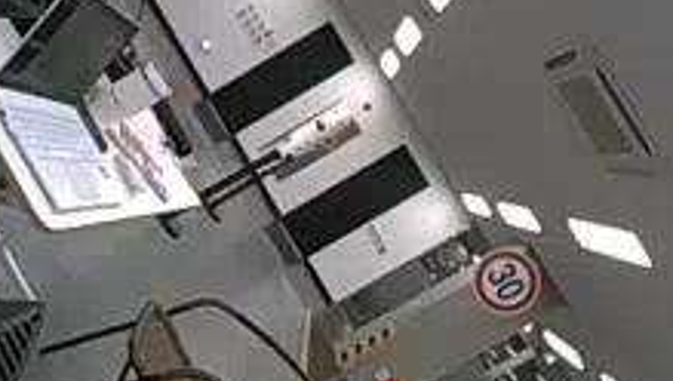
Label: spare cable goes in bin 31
Q1. Is point [545, 219] at a shallower depth than point [195, 333]?
A1. No.

Q2. Can you see whether point [133, 274] or the white desk at [139, 204] is farther from the camera?
A2. Point [133, 274].

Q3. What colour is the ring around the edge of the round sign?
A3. The ring around the round sign is red.

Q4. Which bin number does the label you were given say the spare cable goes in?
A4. Bin 31.

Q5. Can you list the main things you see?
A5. A white table with papers, a round sign, a white and black panelled wall, ceiling lights, a chair and a cable.

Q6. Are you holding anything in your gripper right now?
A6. No, I can't see a gripper or anything being held in this view.

